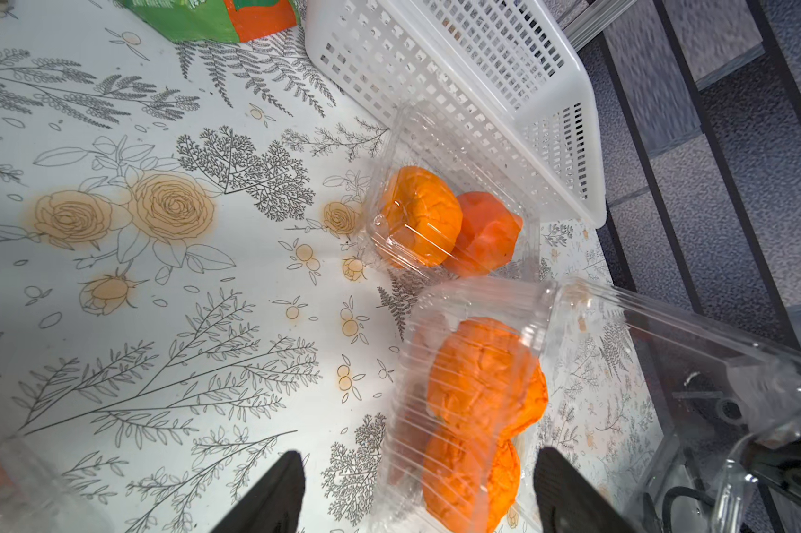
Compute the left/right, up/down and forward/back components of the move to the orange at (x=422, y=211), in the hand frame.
right by 5 millimeters, then up by 26 millimeters, then forward by 165 millimeters
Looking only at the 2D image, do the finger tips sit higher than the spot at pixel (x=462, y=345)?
no
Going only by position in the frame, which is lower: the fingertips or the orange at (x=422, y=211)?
the fingertips
